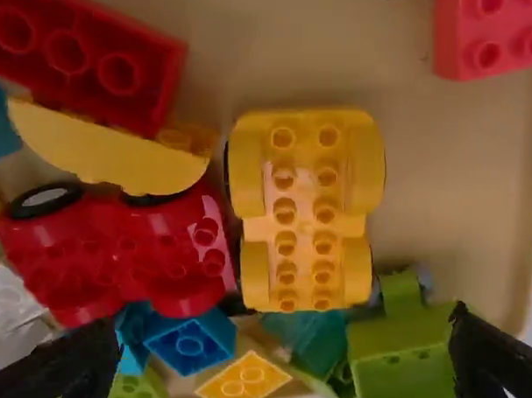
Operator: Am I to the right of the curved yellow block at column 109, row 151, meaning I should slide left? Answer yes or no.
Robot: Yes.
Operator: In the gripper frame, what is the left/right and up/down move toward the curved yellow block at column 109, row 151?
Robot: The sideways and vertical offset from the gripper's axis to the curved yellow block at column 109, row 151 is 60 millimeters left and 39 millimeters up.
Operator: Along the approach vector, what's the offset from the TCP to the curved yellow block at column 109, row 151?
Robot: The approach-axis offset between the TCP and the curved yellow block at column 109, row 151 is 44 millimeters.
